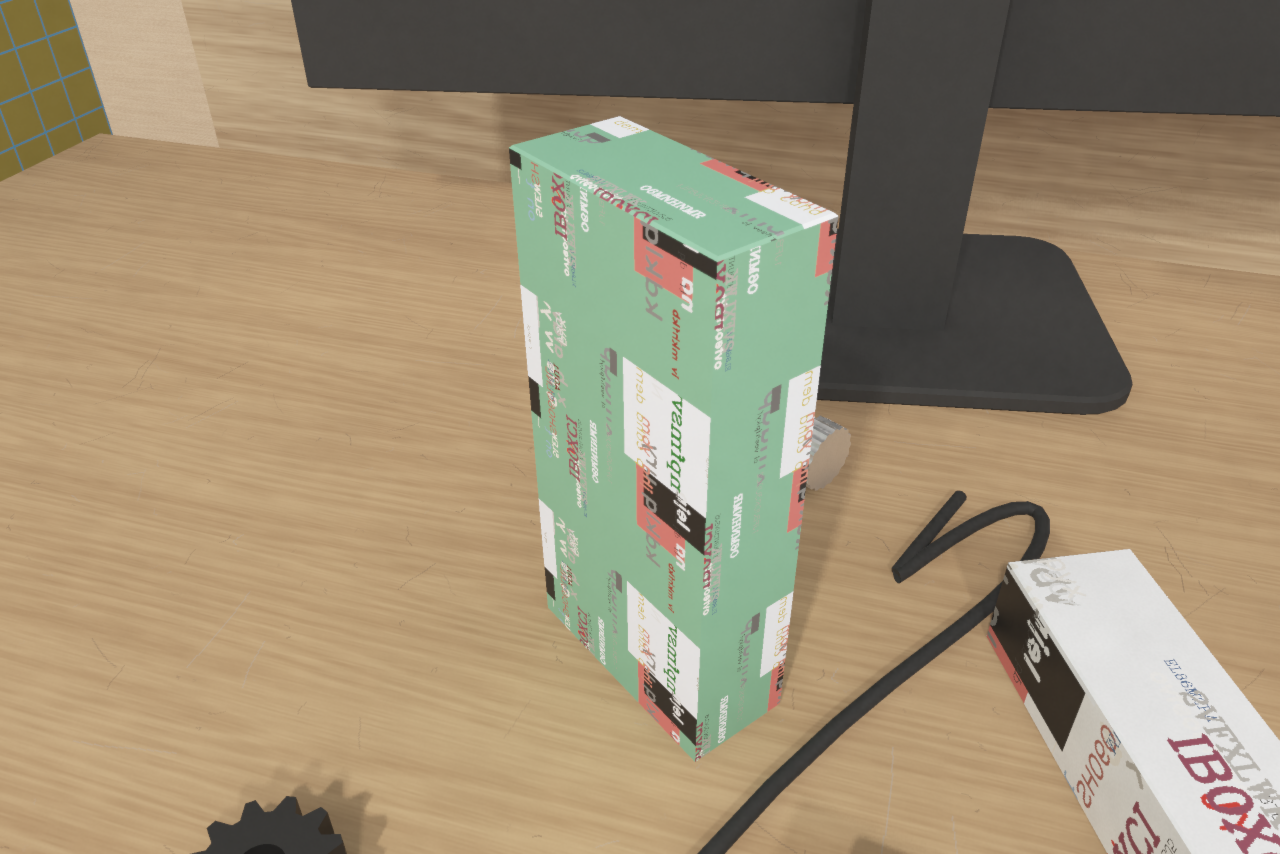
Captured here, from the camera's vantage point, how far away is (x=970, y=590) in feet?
1.218

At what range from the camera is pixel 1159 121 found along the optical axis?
0.674 metres

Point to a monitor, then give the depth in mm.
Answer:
[897,148], 450 mm

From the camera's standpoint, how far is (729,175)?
245 mm

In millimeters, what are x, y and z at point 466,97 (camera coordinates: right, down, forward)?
(-140, -267, 815)

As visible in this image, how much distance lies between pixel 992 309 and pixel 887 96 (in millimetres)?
138

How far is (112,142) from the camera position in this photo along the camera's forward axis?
2.438 ft

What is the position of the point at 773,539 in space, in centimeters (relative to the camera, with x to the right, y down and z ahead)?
(3.7, 3.1, 27.7)

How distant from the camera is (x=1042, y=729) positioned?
318 millimetres

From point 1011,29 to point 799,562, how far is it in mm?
254

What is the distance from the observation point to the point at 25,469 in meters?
0.432

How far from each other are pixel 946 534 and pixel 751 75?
227mm

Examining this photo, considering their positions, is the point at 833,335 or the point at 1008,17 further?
the point at 833,335

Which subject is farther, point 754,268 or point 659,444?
point 659,444

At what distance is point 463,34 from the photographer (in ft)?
1.530

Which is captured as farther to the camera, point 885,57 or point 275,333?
point 275,333

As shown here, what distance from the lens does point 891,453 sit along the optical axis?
1.436ft

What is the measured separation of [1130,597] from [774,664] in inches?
4.51
